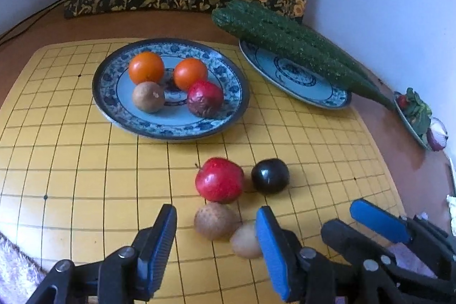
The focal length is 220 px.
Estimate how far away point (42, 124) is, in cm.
14.9
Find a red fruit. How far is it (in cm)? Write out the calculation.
Position in the image: (219, 182)
Opposite edges: (196, 176), (243, 183)
Apparent span = √((243 - 196)² + (183 - 176)²) = 48 px
Actual span ≈ 3.0 cm
Distance from the camera = focal length · actual span / apparent span = 220 · 3.0 / 48 = 13.8 cm
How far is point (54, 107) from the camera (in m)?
0.16
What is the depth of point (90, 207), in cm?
12.7
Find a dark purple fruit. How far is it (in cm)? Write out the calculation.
Position in the image: (270, 174)
Opposite edges: (251, 179), (289, 173)
Apparent span = √((289 - 251)² + (179 - 173)²) = 38 px
Actual span ≈ 2.8 cm
Distance from the camera = focal length · actual span / apparent span = 220 · 2.8 / 38 = 16.2 cm
